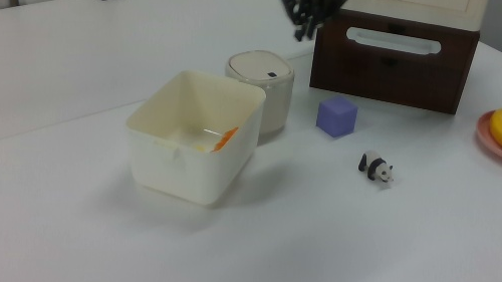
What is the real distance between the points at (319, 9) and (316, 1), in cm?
2.8
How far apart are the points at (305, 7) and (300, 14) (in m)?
0.020
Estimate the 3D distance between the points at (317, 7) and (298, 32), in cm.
5.7
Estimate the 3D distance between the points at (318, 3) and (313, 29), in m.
0.058
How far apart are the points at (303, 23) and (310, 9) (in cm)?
3.4
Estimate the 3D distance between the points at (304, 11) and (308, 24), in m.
0.051
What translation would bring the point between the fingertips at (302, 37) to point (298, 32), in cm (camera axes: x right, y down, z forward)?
-0.8, -0.6, -2.3
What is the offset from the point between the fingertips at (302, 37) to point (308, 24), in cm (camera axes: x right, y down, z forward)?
1.1, -2.2, -1.2
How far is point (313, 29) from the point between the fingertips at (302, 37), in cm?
2.9
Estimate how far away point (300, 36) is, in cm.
111.5
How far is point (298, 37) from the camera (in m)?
1.120
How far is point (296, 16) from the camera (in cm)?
107.3
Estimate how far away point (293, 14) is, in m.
1.066
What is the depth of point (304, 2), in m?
1.060
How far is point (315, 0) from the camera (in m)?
1.055
